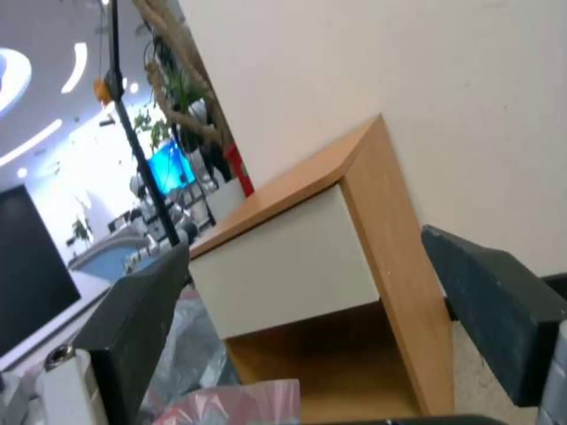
Determine whether pixel (x=289, y=347) is located at a distance greater than 1 meter from the camera. Answer in JSON.
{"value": false}
How far does the camera sit from the table near (x=308, y=260)? Give it in m. Answer in JSON.
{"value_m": 0.482}
depth from camera for pixel (x=310, y=65)
Give it in m. Answer in JSON.
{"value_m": 0.733}
Looking at this photo, what's the depth of pixel (x=385, y=16)? Give it in m. Answer in JSON.
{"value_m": 0.630}
Depth estimate for pixel (x=432, y=300), please. Give it in m. Answer in JSON.
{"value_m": 0.647}
Could you estimate how far pixel (x=412, y=236) is from the camera? Give it in m. Answer in JSON.
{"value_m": 0.643}
How far apart, point to point, are the table near (x=308, y=260) and pixel (x=269, y=351)? Give it in m. Answer in JSON.
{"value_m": 0.354}
